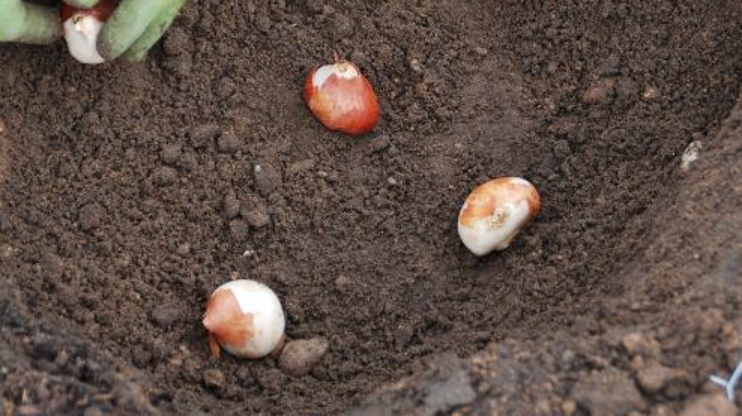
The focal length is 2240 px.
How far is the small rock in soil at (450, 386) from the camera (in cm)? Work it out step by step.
Edge pixels: (422, 400), (472, 381)
Physical size ≈ 2.4 cm
Apparent size = √((472 − 422)² + (400 − 381)²) = 53 px
Depth = focal length × physical size / apparent size = 2240 × 2.4 / 53 = 101.4 cm
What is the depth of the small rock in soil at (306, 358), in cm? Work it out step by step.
Edge pixels: (278, 355), (326, 355)
Physical size ≈ 2.4 cm
Apparent size = 326 − 278 = 48 px
Depth = focal length × physical size / apparent size = 2240 × 2.4 / 48 = 112.0 cm
